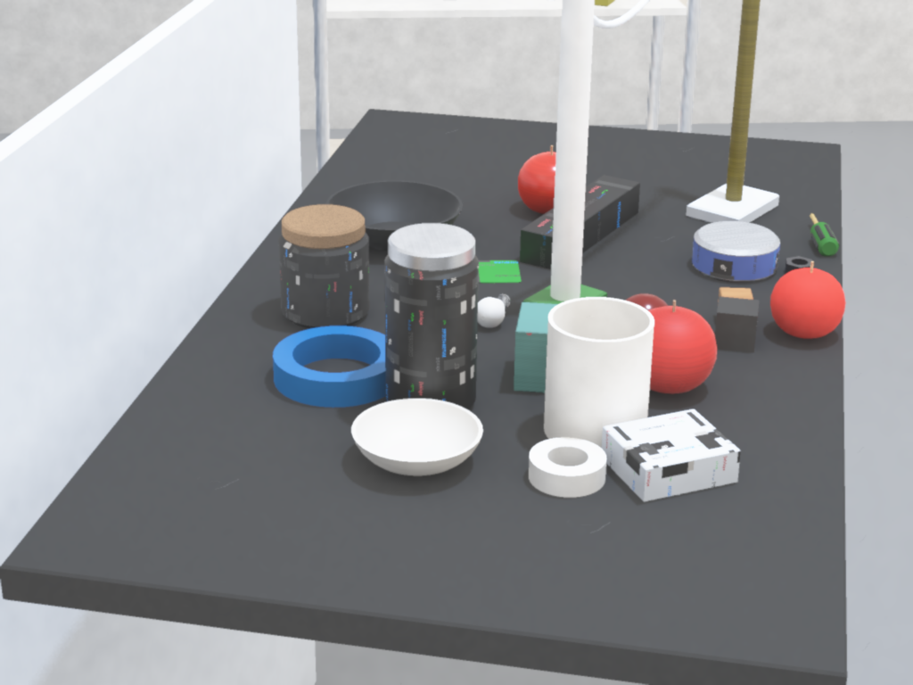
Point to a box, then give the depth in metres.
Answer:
(670, 455), 1.287 metres

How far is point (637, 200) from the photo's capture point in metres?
1.813

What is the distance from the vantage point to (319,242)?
1.508 meters

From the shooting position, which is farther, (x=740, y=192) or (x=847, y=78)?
(x=847, y=78)

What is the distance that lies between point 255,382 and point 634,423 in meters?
0.338

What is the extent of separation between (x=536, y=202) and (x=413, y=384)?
1.536ft

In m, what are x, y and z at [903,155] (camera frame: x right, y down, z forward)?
(1.266, -0.529, 4.769)

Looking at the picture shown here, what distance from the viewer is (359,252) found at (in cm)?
152.9

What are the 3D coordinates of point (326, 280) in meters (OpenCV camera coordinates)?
(-0.117, -0.056, 1.521)

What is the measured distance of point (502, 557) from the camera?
1.210 metres

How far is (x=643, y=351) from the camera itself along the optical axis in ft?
4.337

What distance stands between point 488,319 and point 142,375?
38.8cm

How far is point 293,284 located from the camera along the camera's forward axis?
1.532 meters

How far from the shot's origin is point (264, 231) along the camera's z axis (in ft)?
6.801

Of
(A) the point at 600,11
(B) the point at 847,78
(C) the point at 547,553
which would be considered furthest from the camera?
(B) the point at 847,78

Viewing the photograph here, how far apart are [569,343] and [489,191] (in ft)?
1.941

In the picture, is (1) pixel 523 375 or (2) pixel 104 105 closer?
(1) pixel 523 375

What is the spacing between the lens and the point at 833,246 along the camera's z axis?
1.711m
